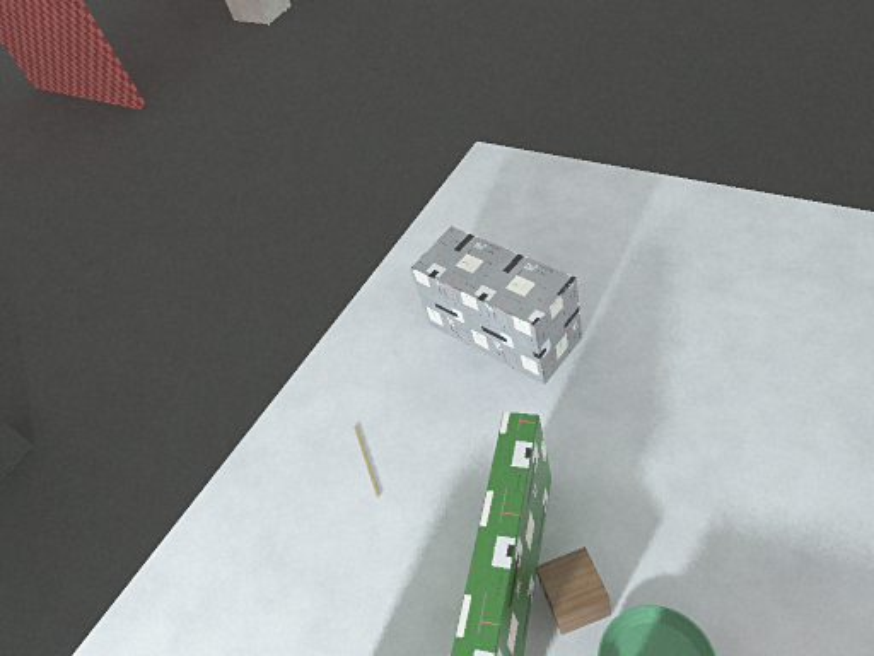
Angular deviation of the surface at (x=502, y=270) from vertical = 90°
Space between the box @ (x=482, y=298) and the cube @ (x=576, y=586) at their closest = 173 millimeters
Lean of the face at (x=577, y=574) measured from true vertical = 90°
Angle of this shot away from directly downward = 41°
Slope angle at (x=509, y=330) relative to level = 90°
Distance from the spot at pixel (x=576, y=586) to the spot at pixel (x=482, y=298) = 252 millimeters
